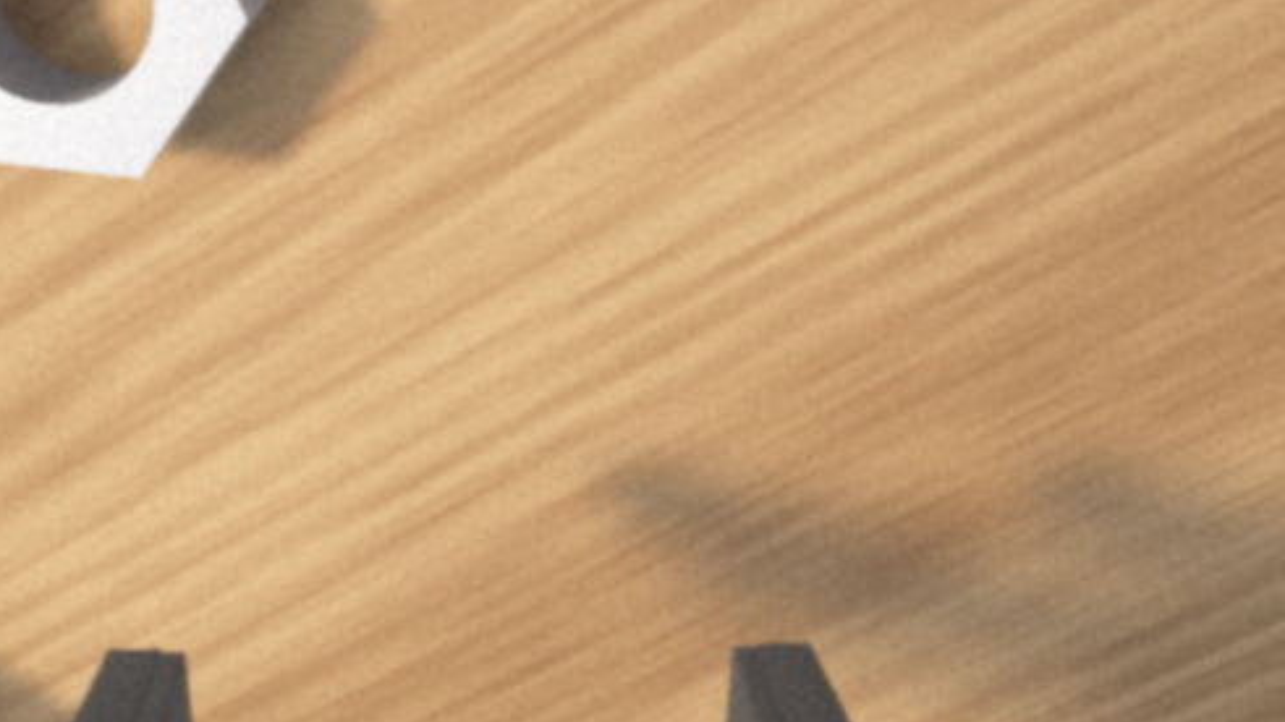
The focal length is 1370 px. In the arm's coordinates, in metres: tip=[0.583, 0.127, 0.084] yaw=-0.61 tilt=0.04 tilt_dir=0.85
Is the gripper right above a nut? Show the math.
Nut: at (24, 92)
Where the gripper would land: (454, 391)
Gap right in the picture ≈ -0.050 m
Gap up in the picture ≈ 0.046 m
Picture right, in the arm's axes = (cos(yaw), sin(yaw)) = (cos(-0.61), sin(-0.61)) = (0.820, -0.573)
Picture up, in the arm's axes = (-sin(yaw), cos(yaw)) = (0.573, 0.820)
Move = gap right × picture right + gap up × picture up = -0.050 × (0.820, -0.573) + 0.046 × (0.573, 0.820) = (-0.015, 0.066) m
Goal = tip + move = (0.583, 0.127) + (-0.015, 0.066) = (0.568, 0.193) m
Length of the move = √((-0.015)² + 0.066²) = 0.068 m
Lined up (within 0.02 m)? 0.068 ≥ 0.02, so no
